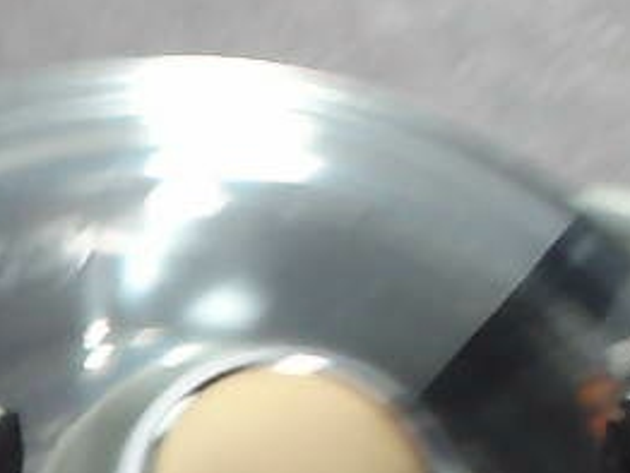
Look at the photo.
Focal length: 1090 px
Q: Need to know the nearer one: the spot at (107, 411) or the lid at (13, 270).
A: spot at (107, 411)
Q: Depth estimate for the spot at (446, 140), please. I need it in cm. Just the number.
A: 25.3
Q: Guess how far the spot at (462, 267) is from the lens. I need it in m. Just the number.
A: 0.257
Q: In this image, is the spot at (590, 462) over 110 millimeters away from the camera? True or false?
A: true
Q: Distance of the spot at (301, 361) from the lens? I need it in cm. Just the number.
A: 15.7
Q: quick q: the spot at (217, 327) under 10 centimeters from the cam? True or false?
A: false
